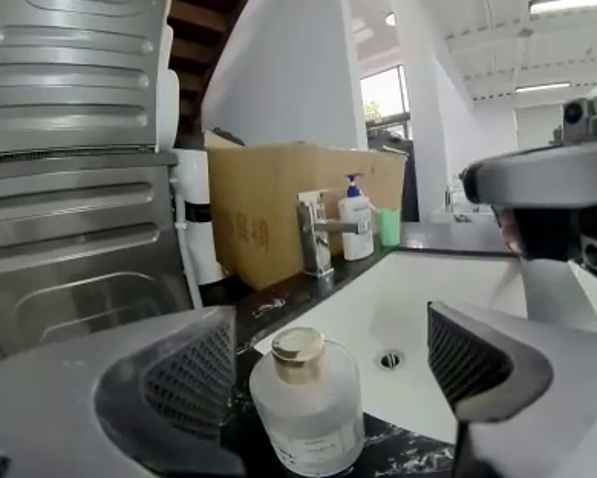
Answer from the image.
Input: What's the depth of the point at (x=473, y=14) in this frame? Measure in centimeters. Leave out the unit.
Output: 145.1
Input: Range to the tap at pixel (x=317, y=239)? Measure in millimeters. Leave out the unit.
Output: 457
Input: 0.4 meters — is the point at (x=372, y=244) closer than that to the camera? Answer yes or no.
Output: No.
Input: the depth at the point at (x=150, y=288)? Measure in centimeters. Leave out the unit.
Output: 54.5
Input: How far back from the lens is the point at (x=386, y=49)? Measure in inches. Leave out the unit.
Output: 100.9
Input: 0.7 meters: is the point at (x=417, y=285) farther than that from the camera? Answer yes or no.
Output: No.
